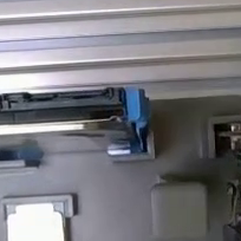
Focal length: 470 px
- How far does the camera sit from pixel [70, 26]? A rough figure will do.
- Approximately 39 cm
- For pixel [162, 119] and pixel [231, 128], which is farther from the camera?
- Pixel [162, 119]
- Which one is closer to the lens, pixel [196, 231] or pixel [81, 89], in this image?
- Pixel [196, 231]
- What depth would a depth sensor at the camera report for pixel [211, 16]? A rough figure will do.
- Approximately 39 cm
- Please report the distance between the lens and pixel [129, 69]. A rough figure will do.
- Approximately 39 cm
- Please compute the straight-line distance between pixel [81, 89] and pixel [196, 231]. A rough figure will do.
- Approximately 19 cm
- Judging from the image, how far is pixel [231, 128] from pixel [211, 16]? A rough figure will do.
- Approximately 11 cm
